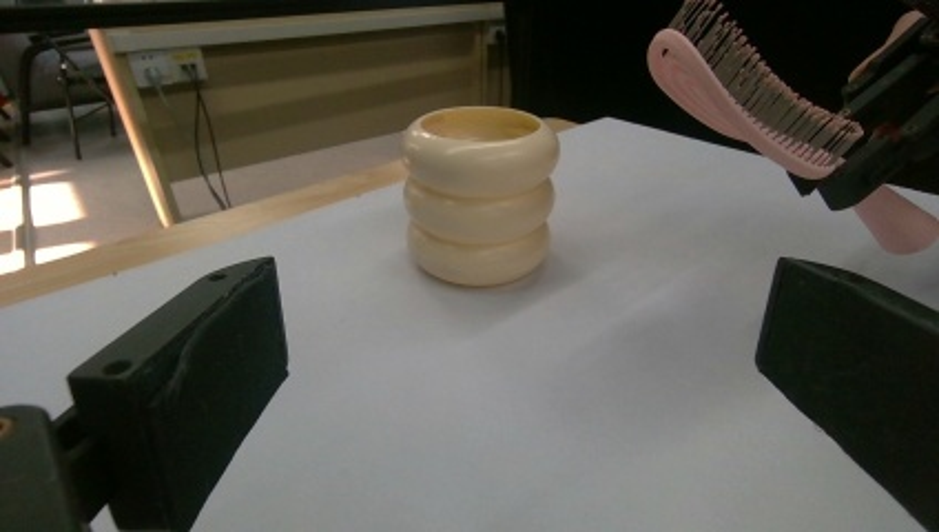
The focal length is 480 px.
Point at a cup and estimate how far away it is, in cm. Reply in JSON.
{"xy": [481, 149], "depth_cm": 27.9}
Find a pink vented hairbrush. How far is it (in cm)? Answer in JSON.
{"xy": [709, 69], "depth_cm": 21.7}
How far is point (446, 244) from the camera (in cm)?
31.4
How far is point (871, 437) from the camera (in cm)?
7.4
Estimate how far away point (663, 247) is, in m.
0.377
